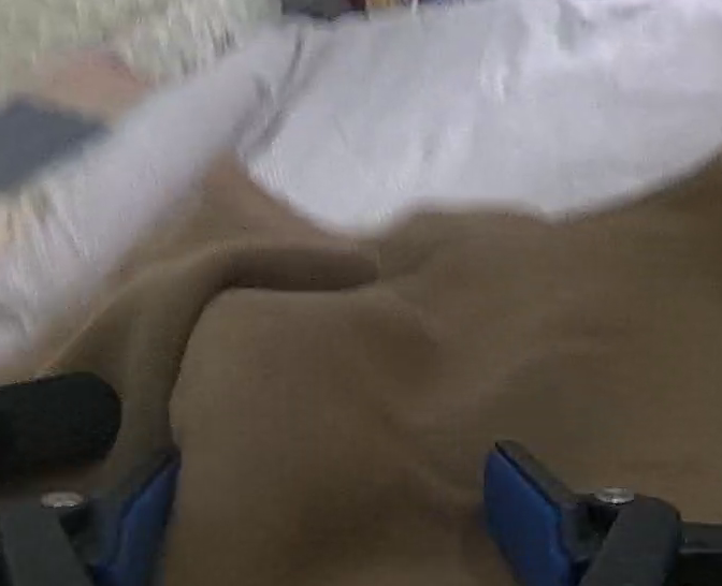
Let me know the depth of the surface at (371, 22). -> 93.0 centimetres
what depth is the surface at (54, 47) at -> 104.7 centimetres
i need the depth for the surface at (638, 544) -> 8.4 centimetres
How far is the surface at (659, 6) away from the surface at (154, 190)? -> 53.4 centimetres
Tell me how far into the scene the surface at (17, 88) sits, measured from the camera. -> 101.1 centimetres
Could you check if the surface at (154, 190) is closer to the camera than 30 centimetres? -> no
